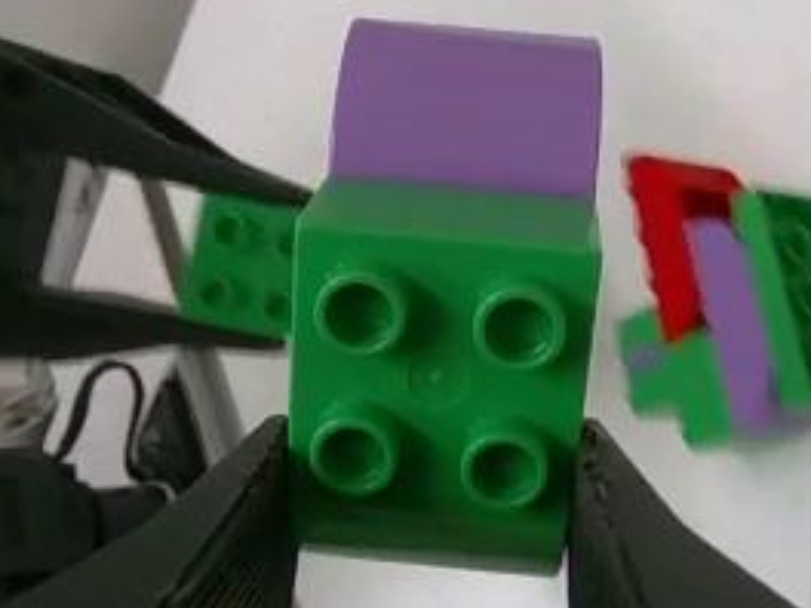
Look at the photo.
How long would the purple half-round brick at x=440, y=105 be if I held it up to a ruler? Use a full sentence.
A ruler laid along the purple half-round brick at x=440, y=105 would read about 0.032 metres.
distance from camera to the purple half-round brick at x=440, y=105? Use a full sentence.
The scene depth at the purple half-round brick at x=440, y=105 is 0.144 metres.
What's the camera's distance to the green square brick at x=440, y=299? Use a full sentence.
The camera's distance to the green square brick at x=440, y=299 comes out to 0.126 metres.
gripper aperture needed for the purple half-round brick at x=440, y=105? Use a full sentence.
For the purple half-round brick at x=440, y=105, the width is 0.020 metres.
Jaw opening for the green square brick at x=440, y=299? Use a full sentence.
The estimated width of the green square brick at x=440, y=299 is 0.031 metres.
